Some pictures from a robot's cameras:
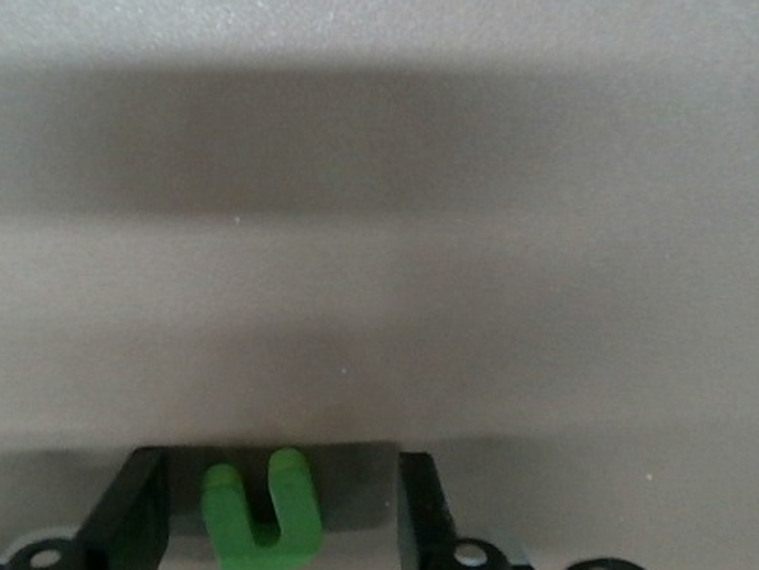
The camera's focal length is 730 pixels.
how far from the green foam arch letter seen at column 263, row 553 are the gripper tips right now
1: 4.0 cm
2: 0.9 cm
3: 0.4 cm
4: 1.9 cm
4: 1.9 cm
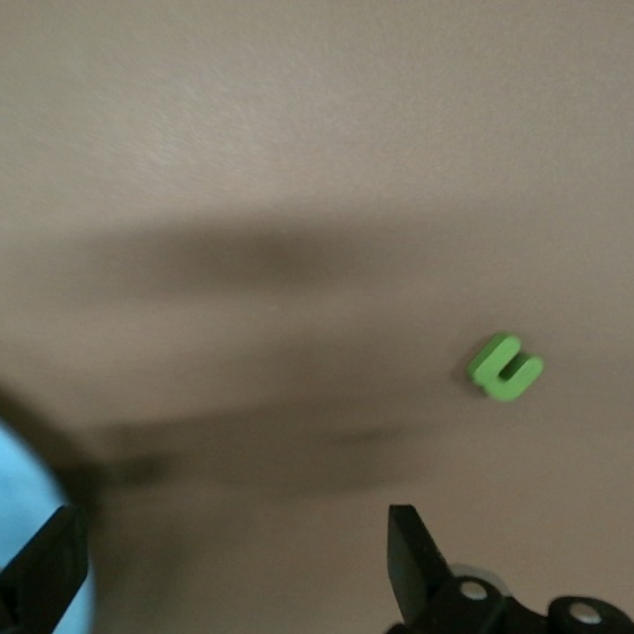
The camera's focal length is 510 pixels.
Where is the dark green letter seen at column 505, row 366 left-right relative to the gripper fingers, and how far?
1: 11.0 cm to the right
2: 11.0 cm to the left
1: 11.0 cm to the right
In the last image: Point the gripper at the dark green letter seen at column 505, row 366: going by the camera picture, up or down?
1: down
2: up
2: up
